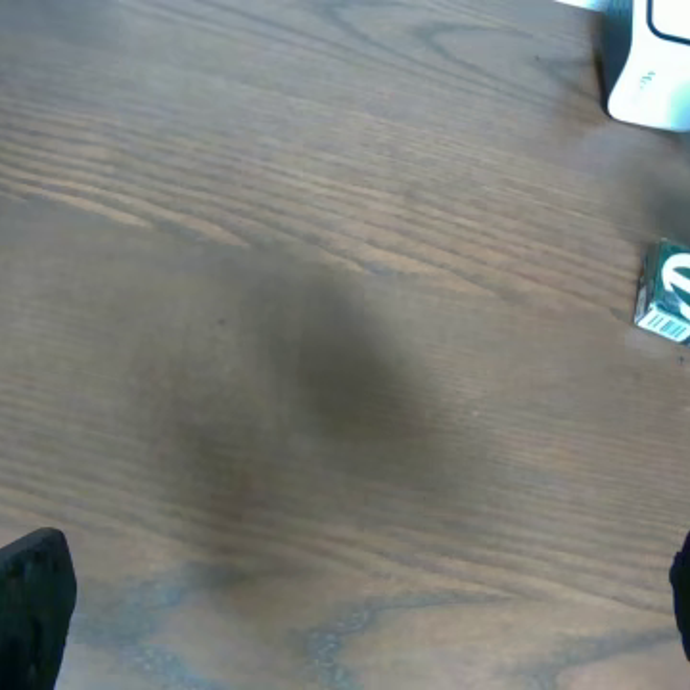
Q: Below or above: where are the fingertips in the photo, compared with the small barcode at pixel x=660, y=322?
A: below
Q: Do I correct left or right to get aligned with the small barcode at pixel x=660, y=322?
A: right
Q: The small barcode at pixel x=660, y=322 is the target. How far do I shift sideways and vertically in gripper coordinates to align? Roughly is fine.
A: right: 19cm, down: 9cm
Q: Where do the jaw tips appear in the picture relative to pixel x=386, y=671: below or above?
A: above
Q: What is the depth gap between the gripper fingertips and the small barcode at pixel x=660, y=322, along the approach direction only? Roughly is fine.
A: 30cm
